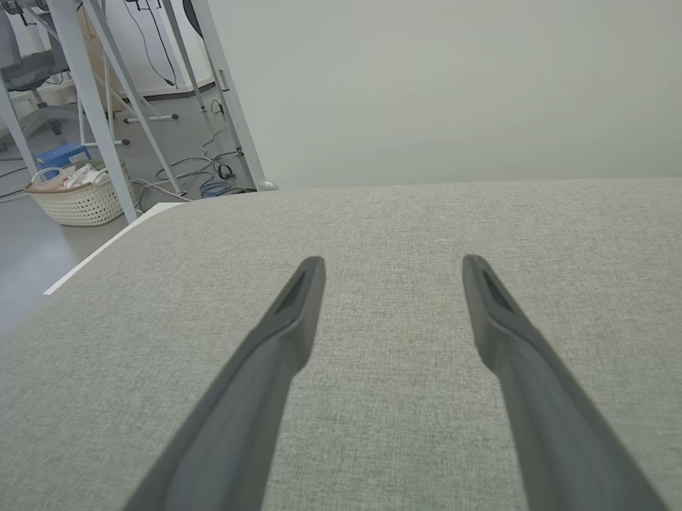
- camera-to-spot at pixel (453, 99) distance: 51.2cm
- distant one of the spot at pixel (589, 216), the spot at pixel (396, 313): the spot at pixel (589, 216)
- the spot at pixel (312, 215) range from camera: 34.4cm
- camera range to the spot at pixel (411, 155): 59.2cm
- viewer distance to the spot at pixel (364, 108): 56.5cm
